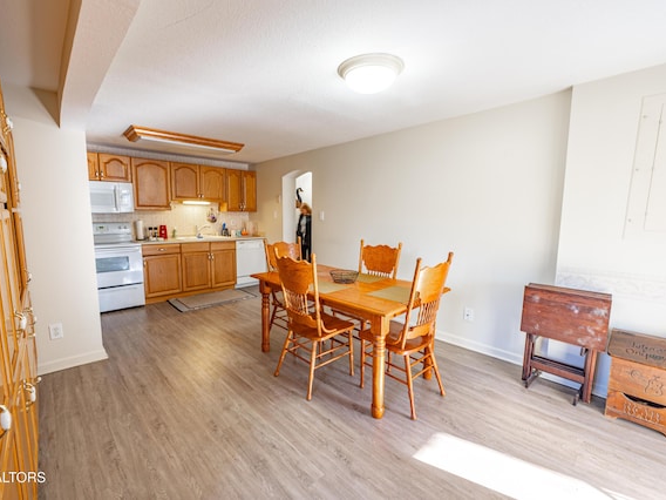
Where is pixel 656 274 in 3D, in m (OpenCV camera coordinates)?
(2.12, 0.16, 2.15)

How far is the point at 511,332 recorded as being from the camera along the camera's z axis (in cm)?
283

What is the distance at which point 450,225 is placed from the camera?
10.4 feet

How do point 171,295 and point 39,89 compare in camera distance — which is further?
point 171,295

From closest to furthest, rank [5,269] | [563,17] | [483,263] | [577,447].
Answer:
[5,269] → [563,17] → [577,447] → [483,263]

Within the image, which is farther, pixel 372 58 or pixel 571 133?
pixel 571 133

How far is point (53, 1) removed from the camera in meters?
1.30

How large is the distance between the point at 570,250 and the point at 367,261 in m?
1.62

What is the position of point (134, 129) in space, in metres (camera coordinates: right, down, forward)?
(-2.15, -1.30, 3.21)

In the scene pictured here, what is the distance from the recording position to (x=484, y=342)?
9.88 ft

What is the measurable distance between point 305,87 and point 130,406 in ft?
8.46

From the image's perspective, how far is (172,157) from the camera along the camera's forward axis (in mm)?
4763

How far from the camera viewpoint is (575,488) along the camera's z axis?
5.20ft

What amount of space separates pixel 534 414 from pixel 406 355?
3.21ft

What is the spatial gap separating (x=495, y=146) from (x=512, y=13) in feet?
4.87

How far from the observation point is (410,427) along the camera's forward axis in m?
1.96

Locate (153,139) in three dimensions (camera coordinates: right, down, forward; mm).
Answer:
(-2062, -1264, 3400)

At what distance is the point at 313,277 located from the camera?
2002 mm

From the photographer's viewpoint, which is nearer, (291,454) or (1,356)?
(1,356)

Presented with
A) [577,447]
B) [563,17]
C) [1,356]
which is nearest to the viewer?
[1,356]

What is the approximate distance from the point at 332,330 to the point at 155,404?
4.40 ft

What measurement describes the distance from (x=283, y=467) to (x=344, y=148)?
3.50m

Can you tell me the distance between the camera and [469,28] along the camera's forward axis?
5.24ft
